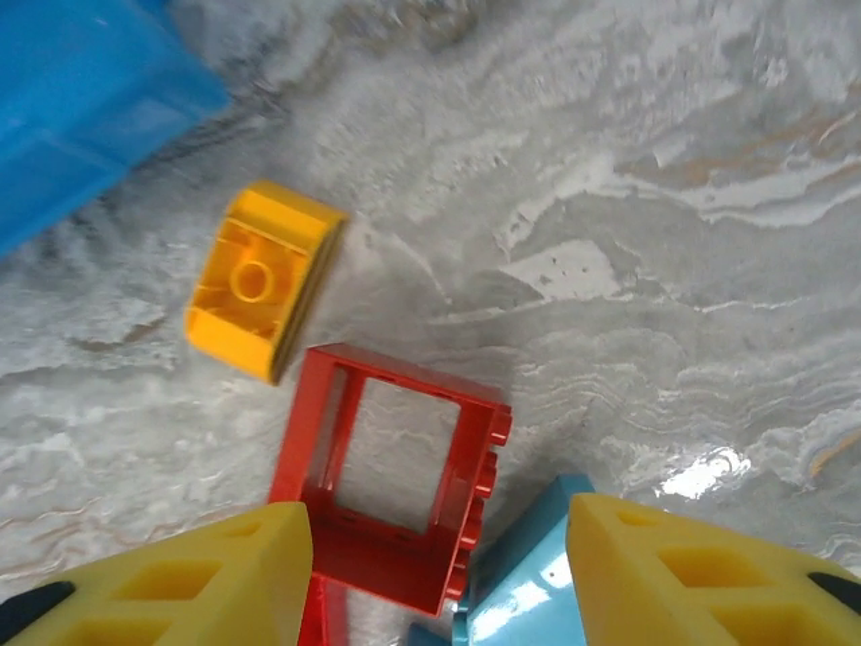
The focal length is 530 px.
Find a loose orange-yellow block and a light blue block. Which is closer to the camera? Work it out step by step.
Loose orange-yellow block: pixel (256, 275), depth ≈ 16.4 cm
Light blue block: pixel (525, 572), depth ≈ 14.3 cm
Comparison: 14.3 < 16.4
Closer: light blue block
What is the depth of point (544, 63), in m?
0.171
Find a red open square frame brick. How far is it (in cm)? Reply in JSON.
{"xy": [472, 473], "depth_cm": 15.2}
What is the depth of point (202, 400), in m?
0.189
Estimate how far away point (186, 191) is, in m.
0.189
